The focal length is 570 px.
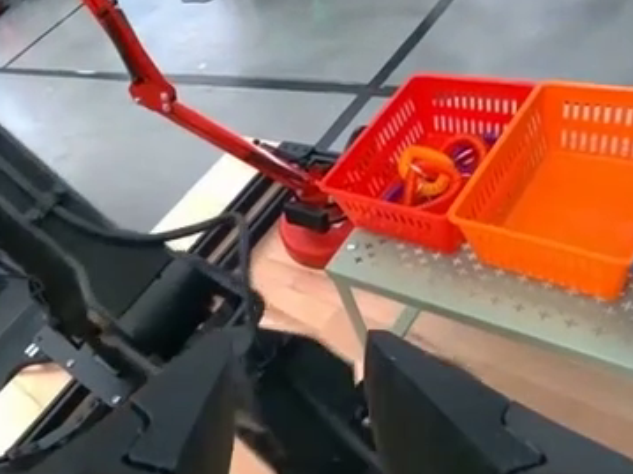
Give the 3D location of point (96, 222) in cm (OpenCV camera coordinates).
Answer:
(-14.6, -0.9, 36.5)

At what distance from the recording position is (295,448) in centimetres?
31.7

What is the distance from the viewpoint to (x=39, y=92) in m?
3.99

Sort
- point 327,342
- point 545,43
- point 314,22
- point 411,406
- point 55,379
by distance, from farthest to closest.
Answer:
point 314,22 > point 545,43 > point 55,379 > point 327,342 > point 411,406

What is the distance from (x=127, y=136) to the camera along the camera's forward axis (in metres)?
3.02

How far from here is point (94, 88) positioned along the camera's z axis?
3.67 meters

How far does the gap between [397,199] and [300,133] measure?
2.05 m

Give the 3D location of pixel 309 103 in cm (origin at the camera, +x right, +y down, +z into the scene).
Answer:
(-4.0, -60.9, 264.4)

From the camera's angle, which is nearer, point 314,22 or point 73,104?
point 314,22

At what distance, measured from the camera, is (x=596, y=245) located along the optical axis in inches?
16.17

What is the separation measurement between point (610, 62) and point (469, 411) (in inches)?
94.10

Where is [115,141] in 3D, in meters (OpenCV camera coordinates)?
(-1.092, -0.516, 3.017)

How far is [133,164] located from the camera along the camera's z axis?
2.78 m

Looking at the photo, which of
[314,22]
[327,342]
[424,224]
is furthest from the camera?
[314,22]

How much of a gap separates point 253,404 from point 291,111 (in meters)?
2.42

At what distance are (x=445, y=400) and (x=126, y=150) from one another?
305.0cm

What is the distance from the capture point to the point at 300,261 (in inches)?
27.85

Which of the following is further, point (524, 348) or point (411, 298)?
point (524, 348)

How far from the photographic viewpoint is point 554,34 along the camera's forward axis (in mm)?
2390

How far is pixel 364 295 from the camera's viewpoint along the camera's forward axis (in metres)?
0.65

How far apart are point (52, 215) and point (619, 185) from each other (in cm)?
39.7

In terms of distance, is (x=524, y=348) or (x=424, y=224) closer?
(x=424, y=224)

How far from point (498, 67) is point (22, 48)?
14.108ft
